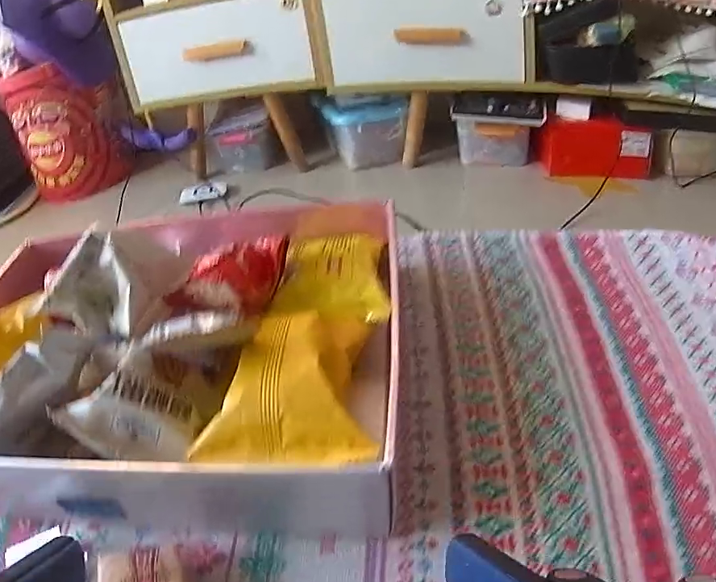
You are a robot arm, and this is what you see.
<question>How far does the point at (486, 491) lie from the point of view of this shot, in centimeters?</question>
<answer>24.0 centimeters</answer>
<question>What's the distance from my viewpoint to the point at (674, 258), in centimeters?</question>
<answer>37.1 centimeters</answer>
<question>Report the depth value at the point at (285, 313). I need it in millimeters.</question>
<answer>297 millimeters</answer>
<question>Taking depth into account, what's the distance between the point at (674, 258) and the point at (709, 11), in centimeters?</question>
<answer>92.3 centimeters</answer>
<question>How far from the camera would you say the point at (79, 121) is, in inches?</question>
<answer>48.0 inches</answer>
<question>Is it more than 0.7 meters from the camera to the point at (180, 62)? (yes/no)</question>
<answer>Yes</answer>
